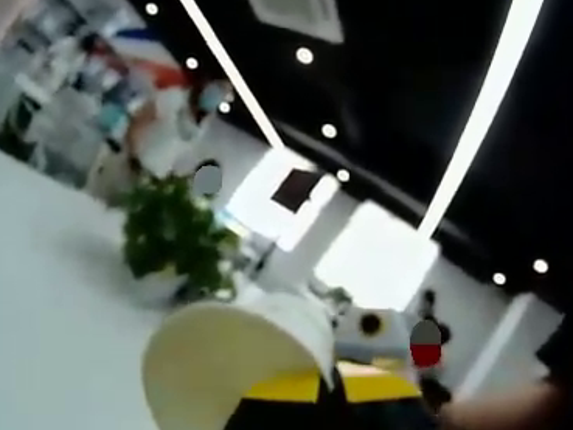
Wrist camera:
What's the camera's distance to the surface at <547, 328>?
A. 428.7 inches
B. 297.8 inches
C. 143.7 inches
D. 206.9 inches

C

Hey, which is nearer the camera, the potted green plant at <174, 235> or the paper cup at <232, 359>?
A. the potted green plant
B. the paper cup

B

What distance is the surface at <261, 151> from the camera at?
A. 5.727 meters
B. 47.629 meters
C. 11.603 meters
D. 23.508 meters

A

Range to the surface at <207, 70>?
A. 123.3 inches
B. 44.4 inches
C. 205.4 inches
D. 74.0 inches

C

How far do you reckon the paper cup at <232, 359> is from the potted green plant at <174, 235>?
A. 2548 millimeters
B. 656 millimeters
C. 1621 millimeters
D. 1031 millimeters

B

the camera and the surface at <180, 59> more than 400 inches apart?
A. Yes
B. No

B

